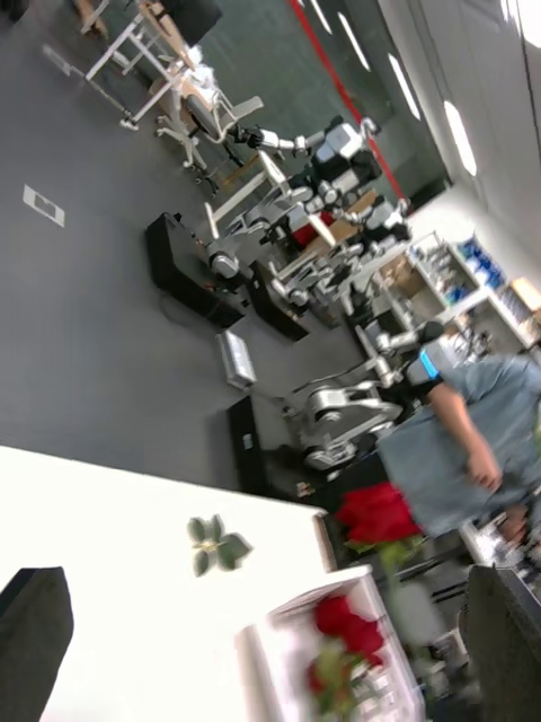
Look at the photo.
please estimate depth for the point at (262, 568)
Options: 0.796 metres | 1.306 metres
0.796 metres
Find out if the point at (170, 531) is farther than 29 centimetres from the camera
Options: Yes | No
Yes
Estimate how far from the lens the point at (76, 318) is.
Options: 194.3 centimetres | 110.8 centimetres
194.3 centimetres
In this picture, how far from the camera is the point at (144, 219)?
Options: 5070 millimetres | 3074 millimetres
3074 millimetres
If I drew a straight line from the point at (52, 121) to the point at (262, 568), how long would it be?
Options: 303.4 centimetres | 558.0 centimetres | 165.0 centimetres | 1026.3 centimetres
303.4 centimetres
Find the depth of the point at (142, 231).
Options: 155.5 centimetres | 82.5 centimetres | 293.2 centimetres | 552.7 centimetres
293.2 centimetres
